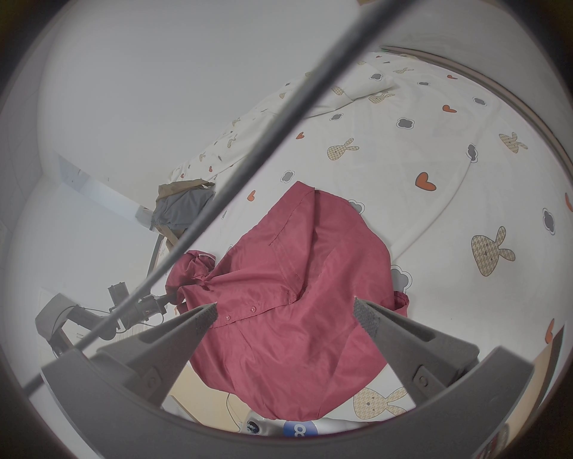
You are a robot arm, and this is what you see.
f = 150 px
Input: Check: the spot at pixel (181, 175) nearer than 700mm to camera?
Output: no
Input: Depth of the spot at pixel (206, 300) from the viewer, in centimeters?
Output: 39.0cm
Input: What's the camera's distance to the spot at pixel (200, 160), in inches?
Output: 38.9in
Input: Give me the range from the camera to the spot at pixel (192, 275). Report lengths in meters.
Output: 0.411m
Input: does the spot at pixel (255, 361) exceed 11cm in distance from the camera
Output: yes
